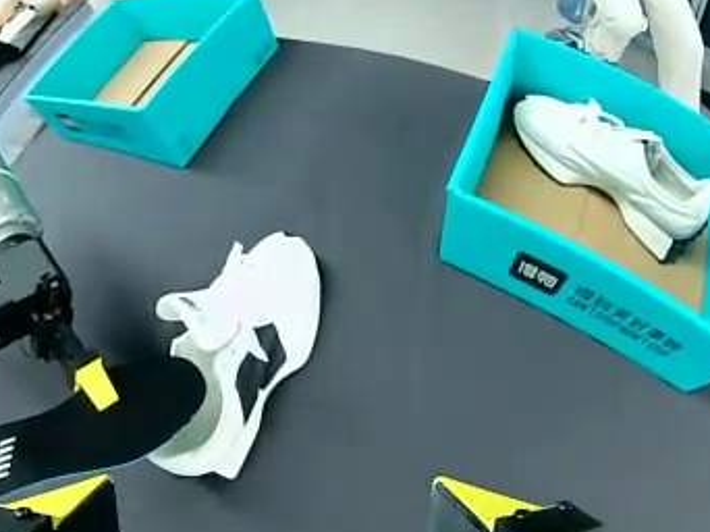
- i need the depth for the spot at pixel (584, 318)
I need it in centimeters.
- 43.4 cm.
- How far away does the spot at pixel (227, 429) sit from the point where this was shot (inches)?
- 15.1 in.
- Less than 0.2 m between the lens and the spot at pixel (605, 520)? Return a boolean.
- False
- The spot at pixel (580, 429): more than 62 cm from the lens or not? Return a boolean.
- False
